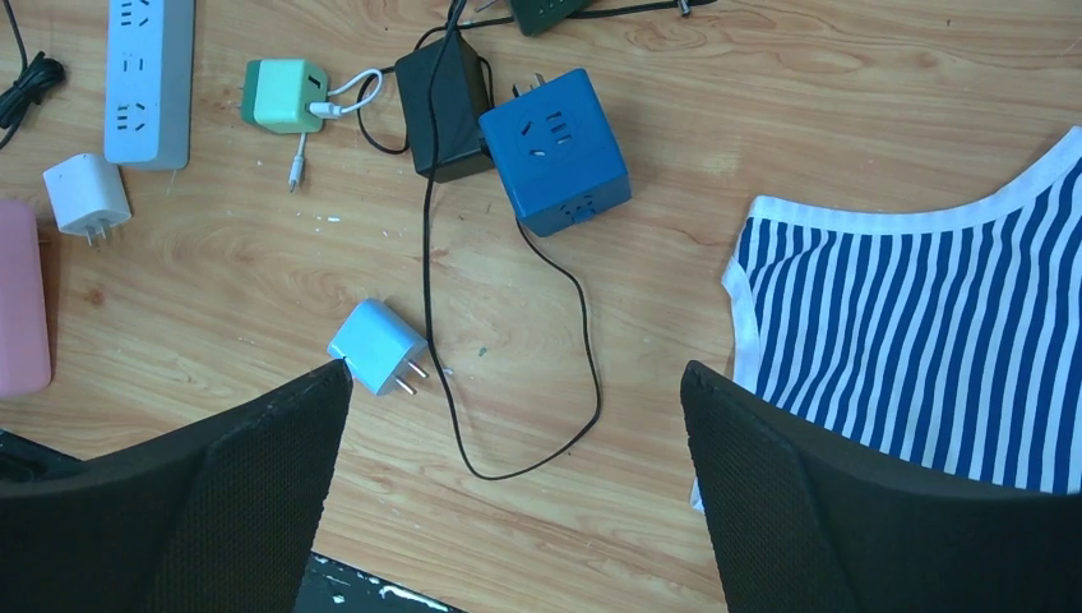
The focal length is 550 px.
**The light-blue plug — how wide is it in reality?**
4.7 centimetres

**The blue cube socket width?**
5.9 centimetres

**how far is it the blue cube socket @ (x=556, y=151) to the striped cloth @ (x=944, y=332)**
21.6 centimetres

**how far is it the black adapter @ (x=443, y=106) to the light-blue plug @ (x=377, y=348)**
14.3 centimetres

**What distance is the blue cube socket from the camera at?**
26.8 centimetres

